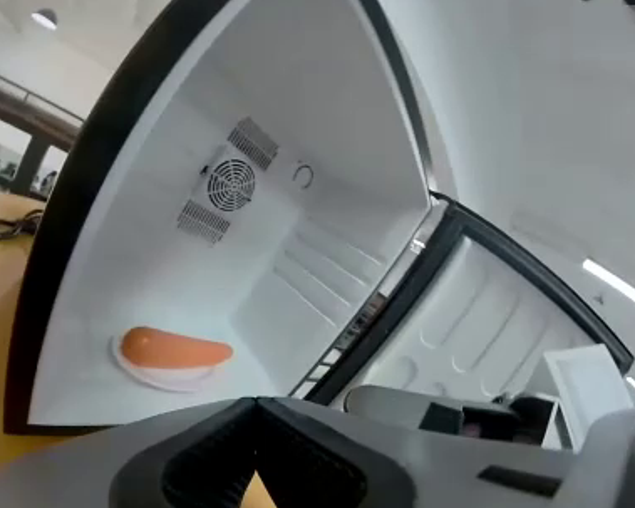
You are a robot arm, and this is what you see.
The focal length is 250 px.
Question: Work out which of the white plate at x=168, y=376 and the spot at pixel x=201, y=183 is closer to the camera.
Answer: white plate at x=168, y=376

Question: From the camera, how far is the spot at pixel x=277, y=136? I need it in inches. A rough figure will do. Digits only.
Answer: 13

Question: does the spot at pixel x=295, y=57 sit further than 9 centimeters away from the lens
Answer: Yep

